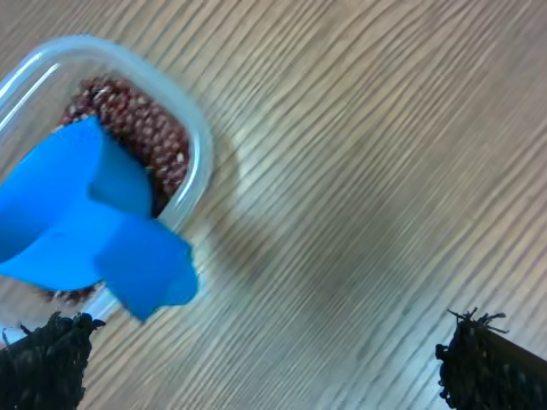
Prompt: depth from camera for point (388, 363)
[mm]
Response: 263 millimeters from the camera.

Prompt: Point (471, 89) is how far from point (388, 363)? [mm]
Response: About 206 millimeters.

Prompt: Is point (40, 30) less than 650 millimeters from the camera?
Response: yes

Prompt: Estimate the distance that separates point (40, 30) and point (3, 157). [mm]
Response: My estimate is 115 millimeters.

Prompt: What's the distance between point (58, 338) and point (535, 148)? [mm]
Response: 308 millimeters

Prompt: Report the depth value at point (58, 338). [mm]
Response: It's about 81 millimeters away.

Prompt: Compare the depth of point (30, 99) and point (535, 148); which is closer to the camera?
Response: Closer: point (30, 99)

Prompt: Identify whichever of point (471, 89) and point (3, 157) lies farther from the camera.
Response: Probably point (471, 89).

